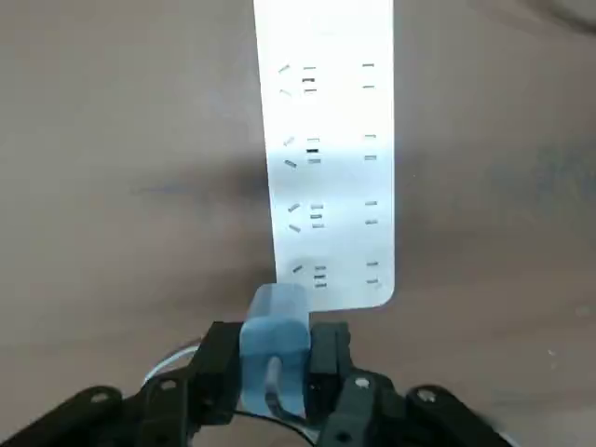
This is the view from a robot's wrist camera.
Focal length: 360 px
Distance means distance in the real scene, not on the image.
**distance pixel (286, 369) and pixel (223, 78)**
About 18.0 centimetres

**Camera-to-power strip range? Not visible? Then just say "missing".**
About 22.9 centimetres

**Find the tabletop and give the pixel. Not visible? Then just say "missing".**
(121, 232)

